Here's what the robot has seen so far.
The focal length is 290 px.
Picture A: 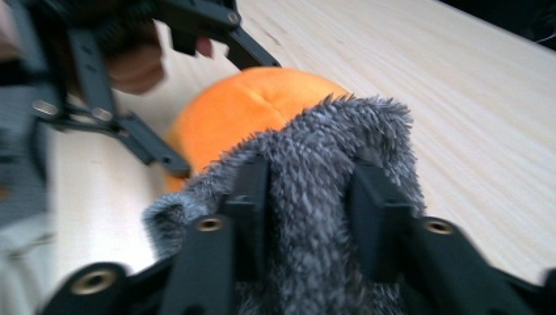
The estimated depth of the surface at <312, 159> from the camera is 8 cm.
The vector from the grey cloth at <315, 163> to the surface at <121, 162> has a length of 21 cm.
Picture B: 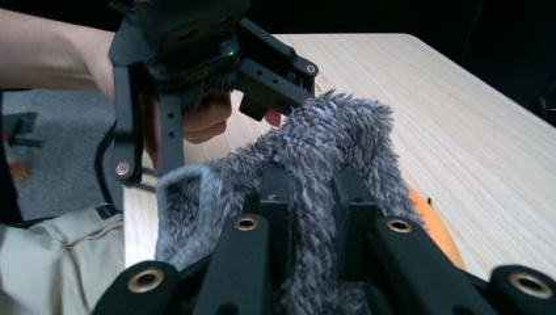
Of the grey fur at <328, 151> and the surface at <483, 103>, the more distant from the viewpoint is the surface at <483, 103>.
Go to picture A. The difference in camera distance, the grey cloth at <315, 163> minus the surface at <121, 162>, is -15 cm.
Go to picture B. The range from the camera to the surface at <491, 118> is 43 cm.
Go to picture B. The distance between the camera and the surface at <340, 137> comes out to 9 cm.
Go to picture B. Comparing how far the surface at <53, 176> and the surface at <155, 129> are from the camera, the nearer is the surface at <155, 129>.
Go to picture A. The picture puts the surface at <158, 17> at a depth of 16 cm.
